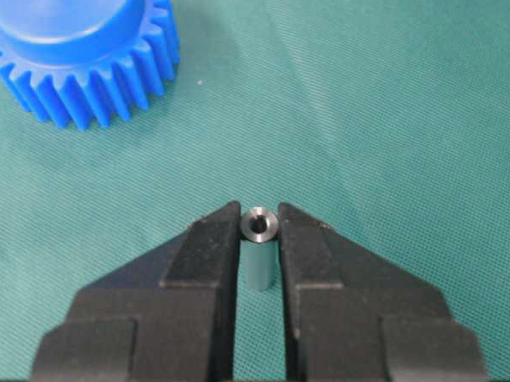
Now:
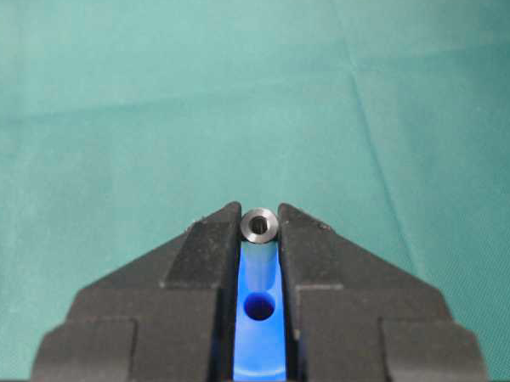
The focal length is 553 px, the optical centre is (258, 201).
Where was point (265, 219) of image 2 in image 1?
moved
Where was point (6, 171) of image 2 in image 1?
out of view
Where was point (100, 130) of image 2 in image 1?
out of view
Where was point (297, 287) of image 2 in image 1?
on the gripper
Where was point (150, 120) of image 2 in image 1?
out of view
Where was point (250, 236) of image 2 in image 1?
moved
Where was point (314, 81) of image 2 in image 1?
out of view
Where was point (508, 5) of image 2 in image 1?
out of view
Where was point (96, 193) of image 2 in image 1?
out of view
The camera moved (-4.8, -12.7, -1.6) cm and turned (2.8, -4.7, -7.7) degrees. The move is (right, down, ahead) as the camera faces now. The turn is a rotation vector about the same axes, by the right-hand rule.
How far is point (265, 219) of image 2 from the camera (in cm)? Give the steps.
In image 1: it moved, so can't triangulate
Estimated depth ≈ 14.4 cm
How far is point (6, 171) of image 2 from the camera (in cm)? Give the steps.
In image 1: out of view, so can't triangulate
Estimated depth ≈ 33.1 cm
